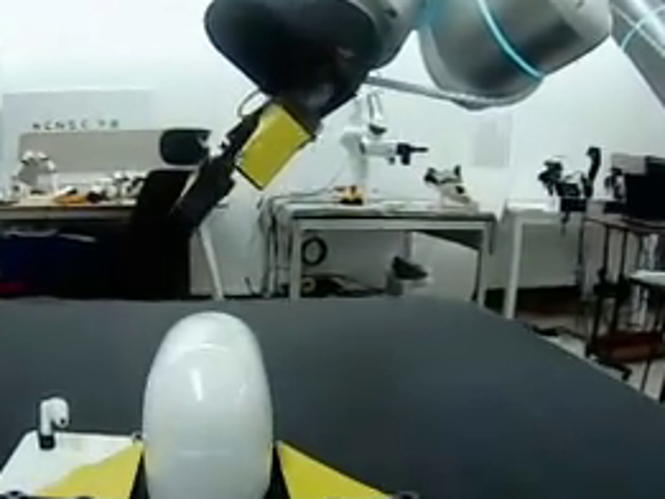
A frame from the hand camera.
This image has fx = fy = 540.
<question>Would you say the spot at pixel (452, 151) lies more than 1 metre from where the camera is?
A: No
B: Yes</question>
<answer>B</answer>
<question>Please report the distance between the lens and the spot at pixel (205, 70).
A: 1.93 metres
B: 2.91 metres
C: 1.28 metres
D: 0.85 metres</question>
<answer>B</answer>
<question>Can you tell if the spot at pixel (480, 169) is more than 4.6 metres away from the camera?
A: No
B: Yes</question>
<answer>A</answer>
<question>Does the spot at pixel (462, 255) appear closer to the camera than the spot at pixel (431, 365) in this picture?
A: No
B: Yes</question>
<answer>A</answer>
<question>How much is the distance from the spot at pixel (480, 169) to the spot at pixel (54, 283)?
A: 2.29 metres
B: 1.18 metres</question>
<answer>A</answer>
